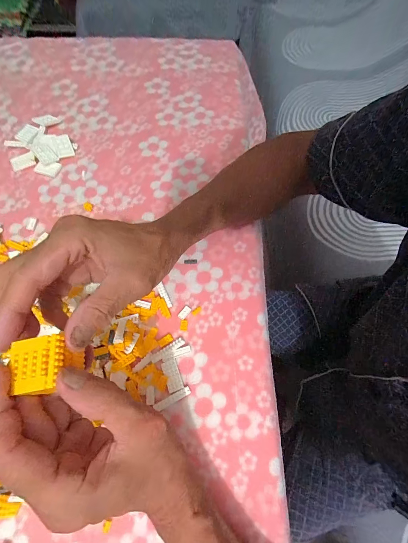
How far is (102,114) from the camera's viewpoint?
46.2cm

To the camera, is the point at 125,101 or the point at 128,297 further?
the point at 125,101

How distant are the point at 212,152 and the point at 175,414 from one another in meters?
0.369

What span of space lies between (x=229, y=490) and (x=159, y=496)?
0.097m

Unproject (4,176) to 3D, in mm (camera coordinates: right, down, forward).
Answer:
(-290, -135, 407)

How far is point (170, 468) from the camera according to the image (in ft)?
0.539

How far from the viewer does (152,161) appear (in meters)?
0.412

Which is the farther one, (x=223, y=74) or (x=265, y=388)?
(x=223, y=74)

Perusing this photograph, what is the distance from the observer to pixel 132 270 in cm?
19.9

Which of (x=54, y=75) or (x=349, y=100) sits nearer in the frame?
(x=54, y=75)

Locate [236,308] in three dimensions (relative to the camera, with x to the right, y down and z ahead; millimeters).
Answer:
(39, 46, 302)

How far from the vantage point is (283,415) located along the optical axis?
1.560ft

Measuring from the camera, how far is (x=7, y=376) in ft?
0.508

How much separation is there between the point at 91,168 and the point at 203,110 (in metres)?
0.211

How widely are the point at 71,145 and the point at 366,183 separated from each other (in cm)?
41.0

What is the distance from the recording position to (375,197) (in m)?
0.304

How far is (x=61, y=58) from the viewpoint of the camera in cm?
54.1

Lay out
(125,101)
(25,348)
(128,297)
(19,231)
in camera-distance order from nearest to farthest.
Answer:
(25,348) < (128,297) < (19,231) < (125,101)

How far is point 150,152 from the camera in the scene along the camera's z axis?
423 mm

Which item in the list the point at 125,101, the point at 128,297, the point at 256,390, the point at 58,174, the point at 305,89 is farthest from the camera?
the point at 305,89

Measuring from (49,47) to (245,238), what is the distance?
22.50 inches

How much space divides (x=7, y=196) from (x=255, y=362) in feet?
1.334

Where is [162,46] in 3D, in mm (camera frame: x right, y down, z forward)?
(-75, -423, 537)
